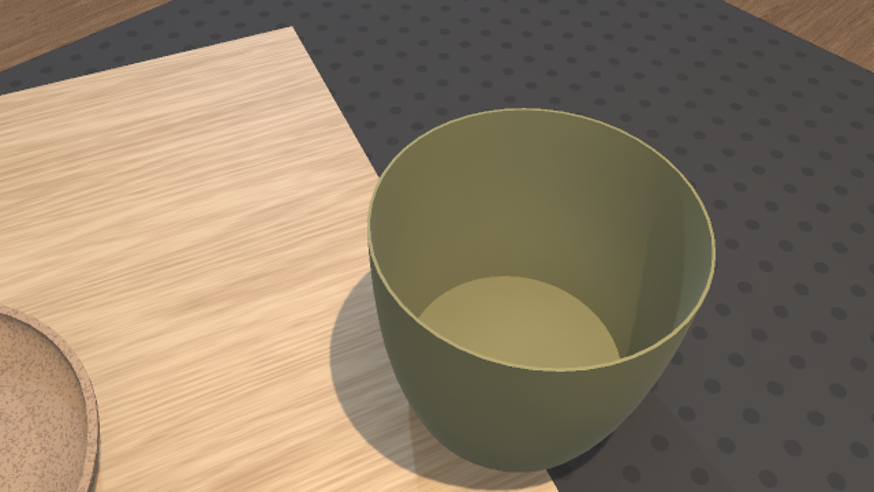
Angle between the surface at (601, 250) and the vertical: 7 deg
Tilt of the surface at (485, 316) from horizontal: 0 deg
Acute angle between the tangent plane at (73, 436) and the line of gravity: 65 deg
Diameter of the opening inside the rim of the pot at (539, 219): 0.120 metres
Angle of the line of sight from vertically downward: 40 deg
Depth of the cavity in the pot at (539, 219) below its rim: 0.099 metres
